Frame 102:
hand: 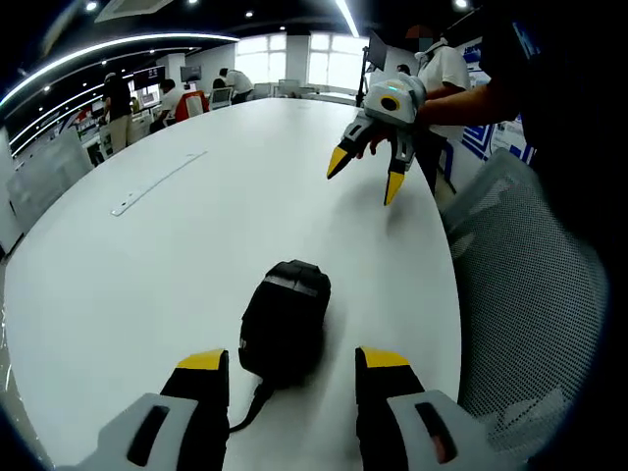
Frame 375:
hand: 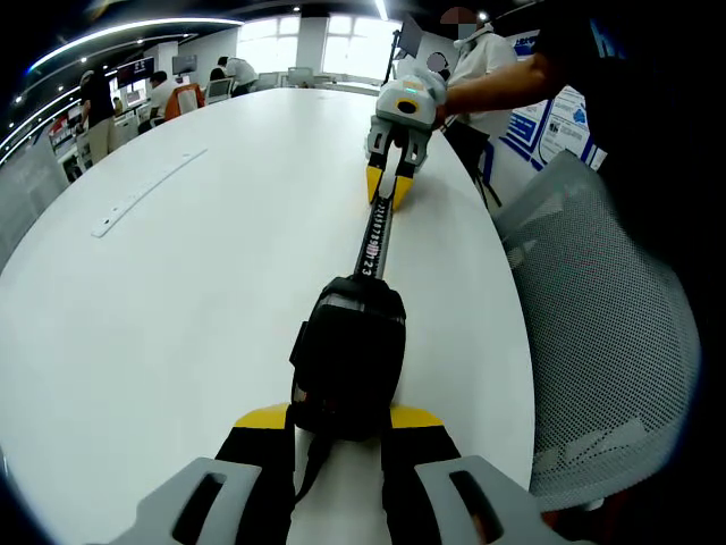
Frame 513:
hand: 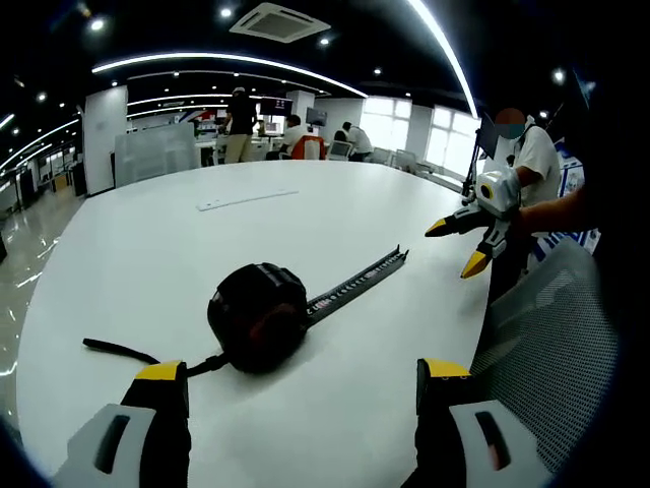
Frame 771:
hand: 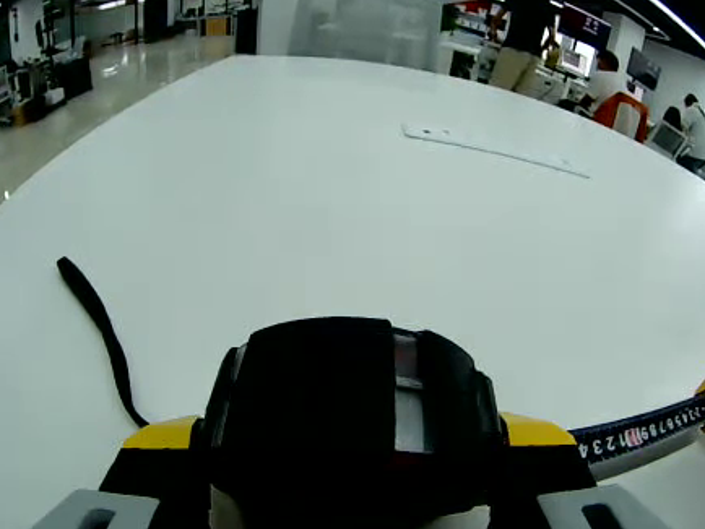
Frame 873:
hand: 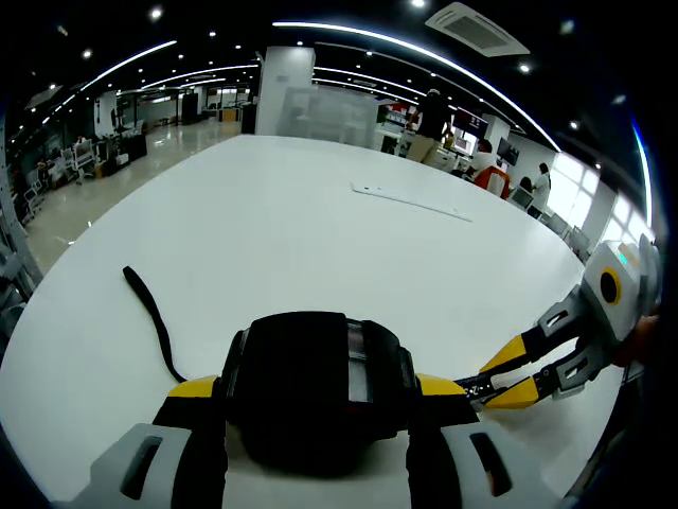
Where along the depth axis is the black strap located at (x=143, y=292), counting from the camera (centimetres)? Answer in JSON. {"value_cm": 16.0}
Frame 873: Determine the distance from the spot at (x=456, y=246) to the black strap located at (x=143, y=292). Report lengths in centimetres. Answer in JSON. {"value_cm": 40.7}
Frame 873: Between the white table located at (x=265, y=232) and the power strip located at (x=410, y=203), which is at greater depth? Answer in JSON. {"value": "power strip"}
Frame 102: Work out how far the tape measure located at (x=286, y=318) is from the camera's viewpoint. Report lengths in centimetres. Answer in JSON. {"value_cm": 11.8}
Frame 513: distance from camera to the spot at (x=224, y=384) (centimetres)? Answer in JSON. {"value_cm": 15.5}
